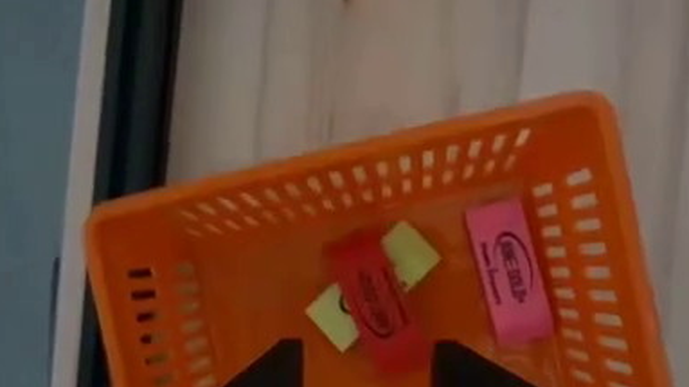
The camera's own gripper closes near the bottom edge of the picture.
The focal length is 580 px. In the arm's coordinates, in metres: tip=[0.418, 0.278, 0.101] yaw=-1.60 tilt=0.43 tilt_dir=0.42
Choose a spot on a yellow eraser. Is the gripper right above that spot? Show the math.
Yellow eraser: at (412, 254)
Going straight down, the gripper lands at: (408, 335)
Error right in the image ≈ 0.001 m
Error up in the image ≈ 0.027 m
Image right, in the arm's axes = (cos(yaw), sin(yaw)) = (cos(-1.60), sin(-1.60)) = (-0.029, -1.000)
Image up, in the arm's axes = (-sin(yaw), cos(yaw)) = (1.000, -0.029)
Move = error right · image right + error up · image up = 0.001 · (-0.029, -1.000) + 0.027 · (1.000, -0.029) = (0.027, -0.002) m
Goal = tip + move = (0.418, 0.278) + (0.027, -0.002) = (0.445, 0.276) m
Distance to move = √(0.027² + (-0.002)²) = 0.027 m
Lined up (within 0.02 m)? 0.027 ≥ 0.02, so no
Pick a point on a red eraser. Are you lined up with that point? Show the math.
Red eraser: at (396, 344)
Going straight down, the gripper lands at: (408, 335)
Error right in the image ≈ -0.004 m
Error up in the image ≈ -0.003 m
Image right, in the arm's axes = (cos(yaw), sin(yaw)) = (cos(-1.60), sin(-1.60)) = (-0.029, -1.000)
Image up, in the arm's axes = (-sin(yaw), cos(yaw)) = (1.000, -0.029)
Move = error right · image right + error up · image up = -0.004 · (-0.029, -1.000) + (-0.003) · (1.000, -0.029) = (-0.003, 0.004) m
Goal = tip + move = (0.418, 0.278) + (-0.003, 0.004) = (0.415, 0.282) m
Distance to move = √((-0.003)² + 0.004²) = 0.005 m
Lined up (within 0.02 m)? 0.005 < 0.02, so yes
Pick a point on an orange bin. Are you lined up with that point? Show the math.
Orange bin: at (204, 247)
Going straight down, the gripper lands at: (408, 335)
Error right in the image ≈ -0.074 m
Error up in the image ≈ 0.031 m
Image right, in the arm's axes = (cos(yaw), sin(yaw)) = (cos(-1.60), sin(-1.60)) = (-0.029, -1.000)
Image up, in the arm's axes = (-sin(yaw), cos(yaw)) = (1.000, -0.029)
Move = error right · image right + error up · image up = -0.074 · (-0.029, -1.000) + 0.031 · (1.000, -0.029) = (0.033, 0.073) m
Goal = tip + move = (0.418, 0.278) + (0.033, 0.073) = (0.451, 0.351) m
Distance to move = √(0.033² + 0.073²) = 0.080 m
Lined up (within 0.02 m)? 0.080 ≥ 0.02, so no
